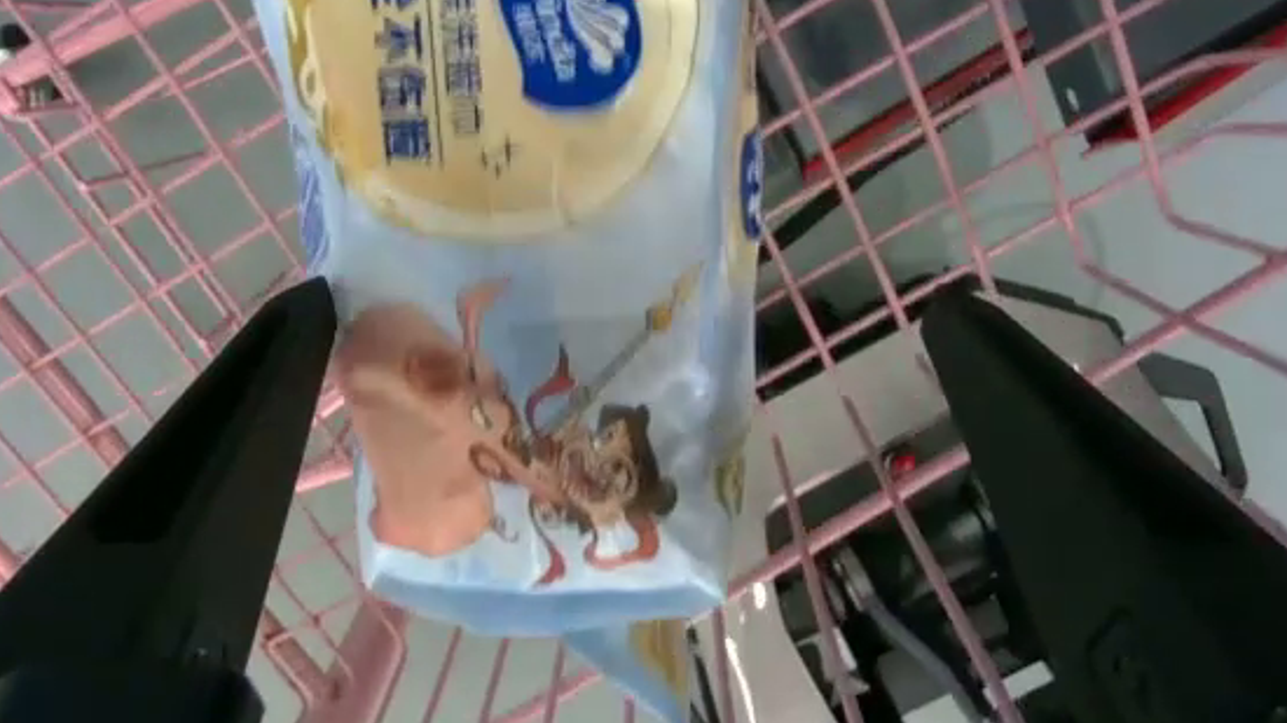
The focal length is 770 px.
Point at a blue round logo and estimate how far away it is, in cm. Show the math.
Pixel: (569, 10)
Edges: (510, 37), (635, 4)
Apparent size = sqrt((635 - 510)**2 + (37 - 4)**2) = 129 px
True size ~ 1.7 cm
Distance from the camera = focal length * true size / apparent size = 770 * 1.7 / 129 = 10.1 cm
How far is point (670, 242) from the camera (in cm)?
11.2
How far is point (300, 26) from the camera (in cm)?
10.4
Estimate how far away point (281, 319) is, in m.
0.112
